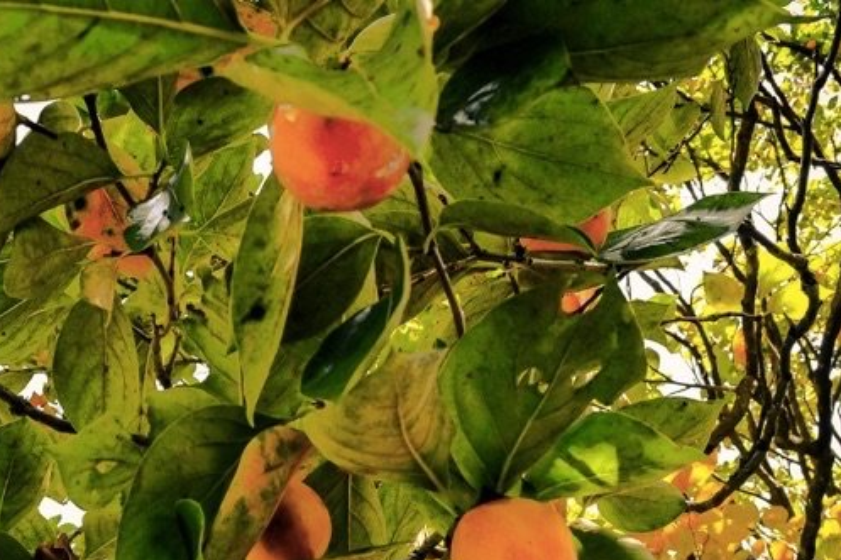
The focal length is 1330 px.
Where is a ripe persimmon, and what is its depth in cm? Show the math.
Position in the image: (334, 159)
Edge pixels: (271, 139), (401, 180)
Apparent size = sqrt((401 - 271)^2 + (180 - 139)^2) = 136 px
Actual size: about 5.5 cm
Distance from the camera = focal length * actual size / apparent size = 1330 * 5.5 / 136 = 53.8 cm
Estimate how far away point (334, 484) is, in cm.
80.8
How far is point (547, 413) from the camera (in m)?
0.664
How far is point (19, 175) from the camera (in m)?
0.683
